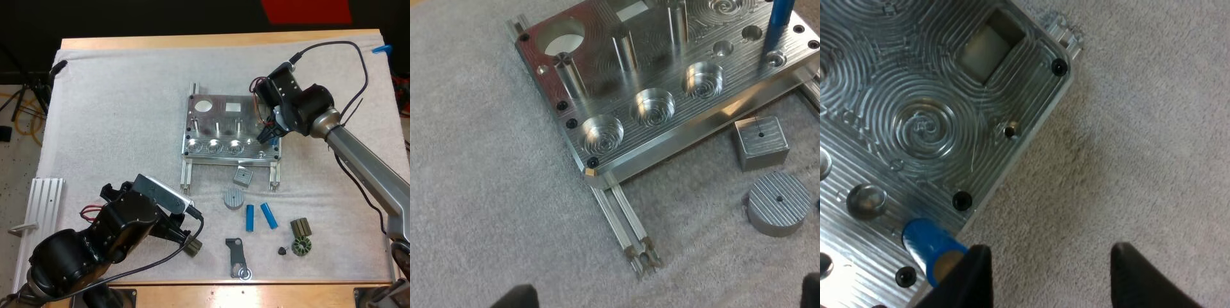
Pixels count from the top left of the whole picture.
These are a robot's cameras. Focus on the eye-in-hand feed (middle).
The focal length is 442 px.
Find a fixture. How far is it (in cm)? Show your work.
Location: (665, 87)
Edge pixels: (569, 150), (808, 25)
Size in pixels = sqrt((808 - 569)^2 + (150 - 25)^2) = 270 px
Real size: about 24.4 cm
Depth = focal length * real size / size in pixels = 442 * 24.4 / 270 = 39.9 cm
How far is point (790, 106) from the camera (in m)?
0.440
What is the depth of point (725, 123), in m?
0.411
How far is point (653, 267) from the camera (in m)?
0.387
